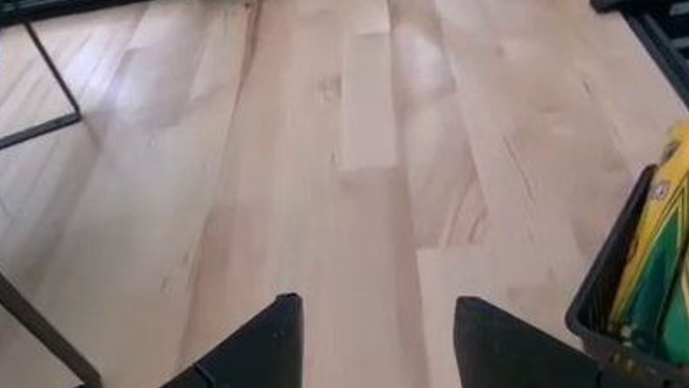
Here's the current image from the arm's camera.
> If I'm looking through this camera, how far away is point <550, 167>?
14.6 inches
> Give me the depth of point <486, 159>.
15.3 inches
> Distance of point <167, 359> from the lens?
12.2 inches
